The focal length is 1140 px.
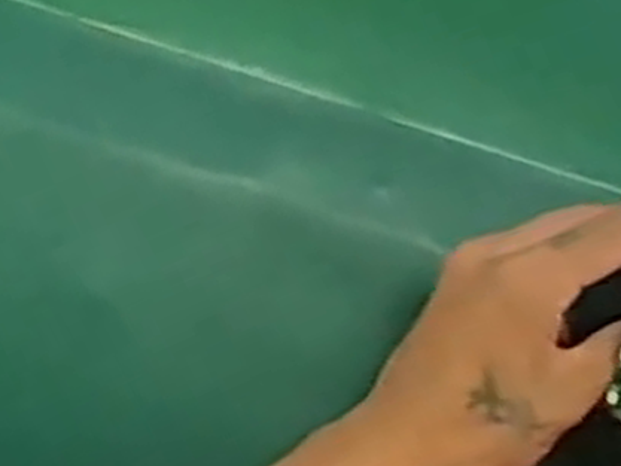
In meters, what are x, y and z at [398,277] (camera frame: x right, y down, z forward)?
(0.036, 0.018, 0.489)

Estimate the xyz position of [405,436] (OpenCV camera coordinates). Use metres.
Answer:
(0.033, 0.072, 0.418)

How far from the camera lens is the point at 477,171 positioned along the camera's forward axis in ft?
1.602

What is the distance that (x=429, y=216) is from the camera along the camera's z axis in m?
0.494

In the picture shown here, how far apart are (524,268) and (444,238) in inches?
3.54

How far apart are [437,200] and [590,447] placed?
114 mm

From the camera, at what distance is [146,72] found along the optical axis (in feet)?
1.605

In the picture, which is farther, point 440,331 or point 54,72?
point 54,72

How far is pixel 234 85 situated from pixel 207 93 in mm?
12

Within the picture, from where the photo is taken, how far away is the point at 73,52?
0.493 m

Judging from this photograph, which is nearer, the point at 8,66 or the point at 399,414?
the point at 399,414

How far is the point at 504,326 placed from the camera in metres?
0.405

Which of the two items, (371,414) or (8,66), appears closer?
(371,414)

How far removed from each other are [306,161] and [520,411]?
141 mm

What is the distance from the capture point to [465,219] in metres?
0.492

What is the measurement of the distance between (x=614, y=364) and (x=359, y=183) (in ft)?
0.420

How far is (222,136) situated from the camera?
48.8 centimetres

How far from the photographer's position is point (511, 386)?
0.411 metres

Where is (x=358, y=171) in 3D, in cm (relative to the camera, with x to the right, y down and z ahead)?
(2.0, -2.6, 49.4)

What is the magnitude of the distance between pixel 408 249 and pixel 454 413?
0.322ft

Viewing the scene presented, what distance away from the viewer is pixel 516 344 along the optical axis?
0.408 metres
